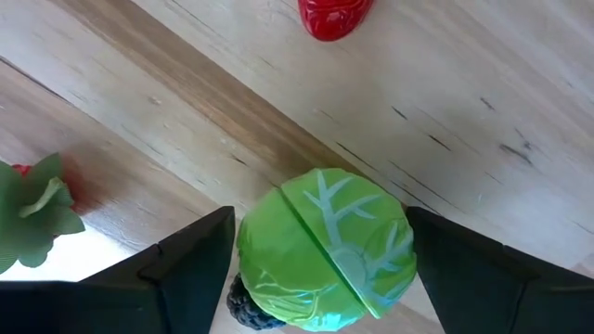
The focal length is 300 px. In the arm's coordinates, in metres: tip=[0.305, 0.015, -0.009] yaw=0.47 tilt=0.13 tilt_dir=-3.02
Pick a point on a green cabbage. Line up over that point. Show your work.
Green cabbage: pixel (324, 250)
Where the gripper would land: (327, 222)
Offset right in the picture ≈ 0.000 m
Offset up in the picture ≈ 0.007 m, ignoring height (the point only appears below the landing spot because of the viewpoint)
Picture right, in the arm's axes = (cos(yaw), sin(yaw)) = (cos(0.47), sin(0.47)) = (0.892, 0.453)
Picture up, in the arm's axes = (-sin(yaw), cos(yaw)) = (-0.453, 0.892)
Move = offset right × picture right + offset up × picture up = 0.000 × (0.892, 0.453) + 0.007 × (-0.453, 0.892) = (-0.003, 0.006) m
Goal = tip + move = (0.305, 0.015) + (-0.003, 0.006) = (0.302, 0.021) m
Length of the move = √((-0.003)² + 0.006²) = 0.007 m
Already lined up (within 0.02 m)? 0.007 < 0.02, so yes
